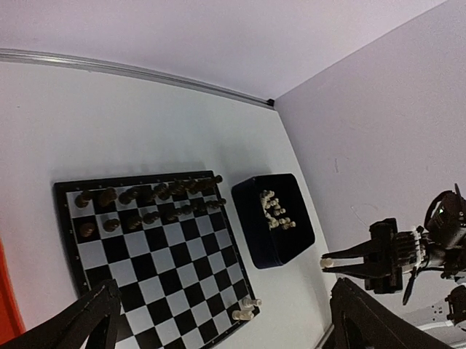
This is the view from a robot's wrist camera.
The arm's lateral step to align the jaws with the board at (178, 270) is 7 cm left.
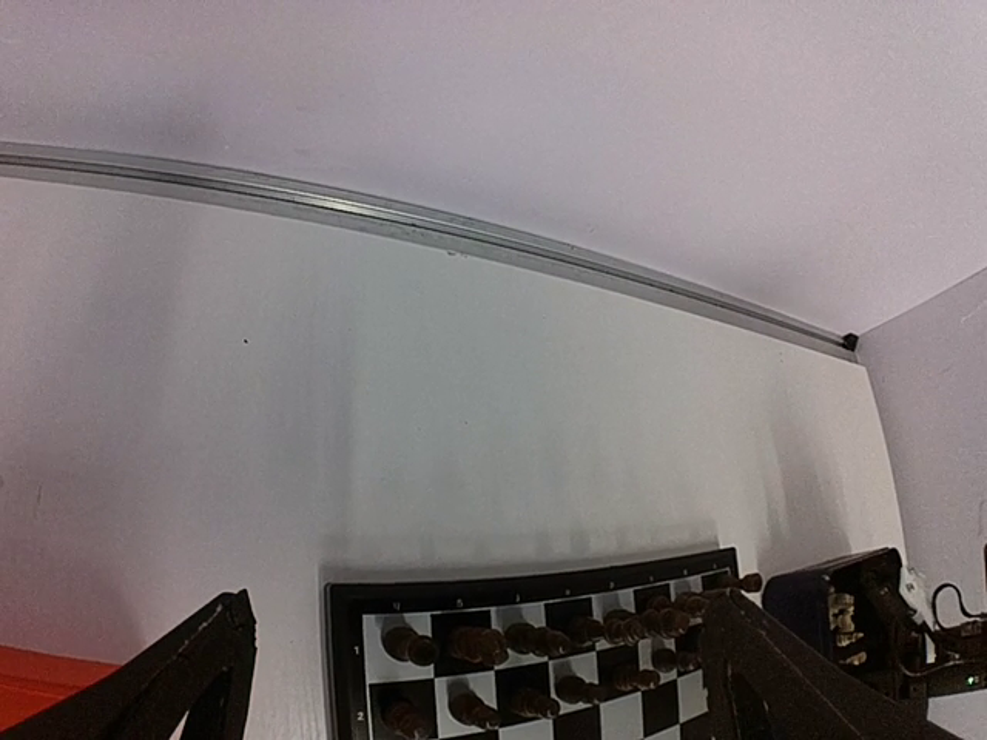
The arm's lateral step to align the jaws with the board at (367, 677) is 5 cm left.
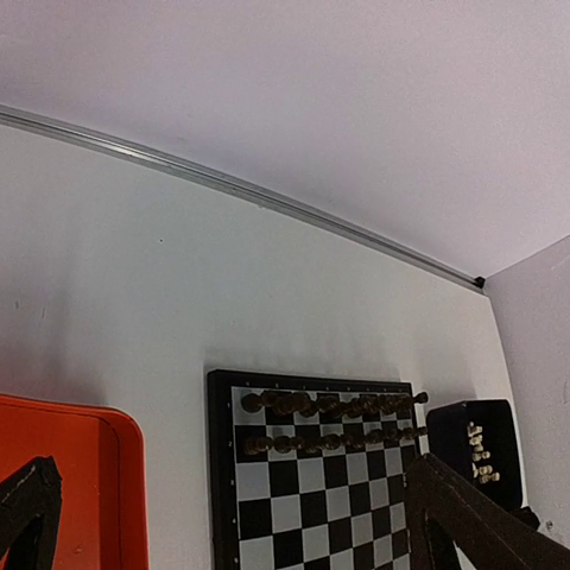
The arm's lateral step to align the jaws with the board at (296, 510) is 5 cm right.
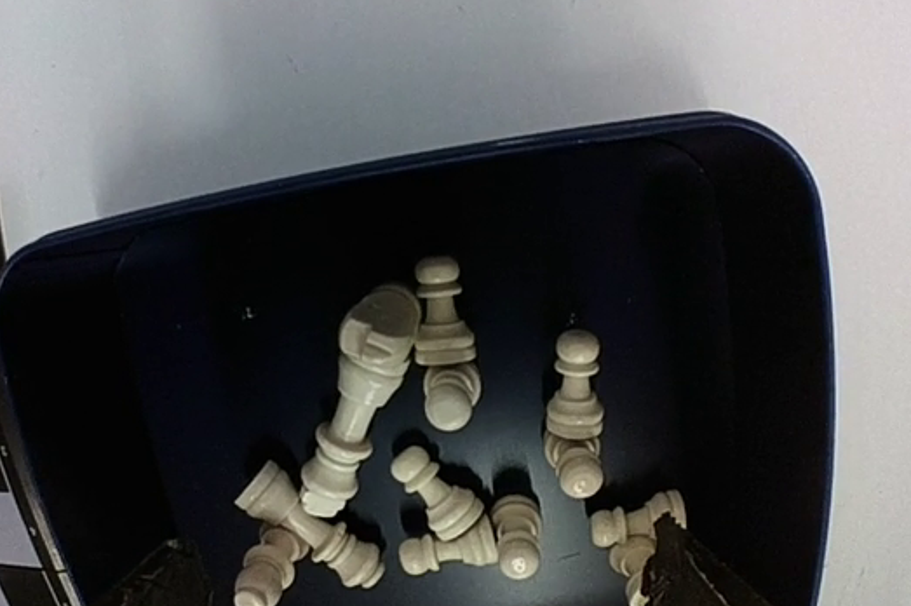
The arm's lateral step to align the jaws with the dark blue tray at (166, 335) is 8 cm left.
